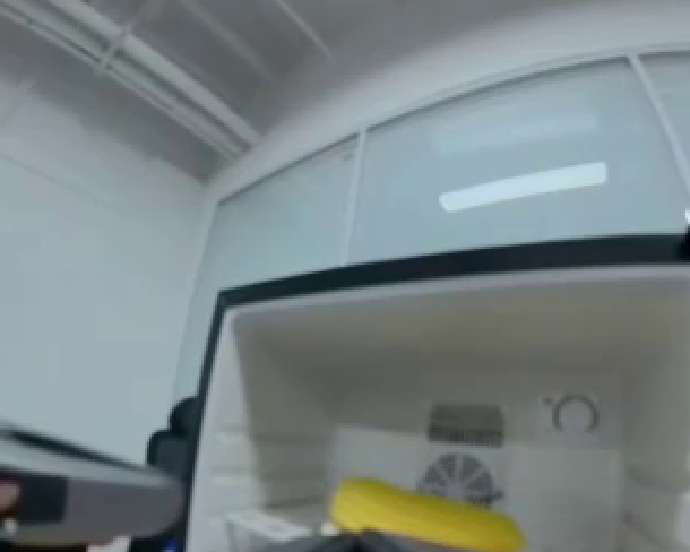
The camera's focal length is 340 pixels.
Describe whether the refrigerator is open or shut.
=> The refrigerator is open, with its white interior showing.
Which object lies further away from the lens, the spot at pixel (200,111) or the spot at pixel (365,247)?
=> spot at pixel (200,111)
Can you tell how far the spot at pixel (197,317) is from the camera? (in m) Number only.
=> 1.77
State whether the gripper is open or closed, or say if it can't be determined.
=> It can't be determined, because only a little of what may be the gripper shows at the bottom edge.
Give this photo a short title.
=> Yellow corn at an open fridge
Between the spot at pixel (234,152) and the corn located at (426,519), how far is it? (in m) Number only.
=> 2.37
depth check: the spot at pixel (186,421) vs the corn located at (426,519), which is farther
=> spot at pixel (186,421)
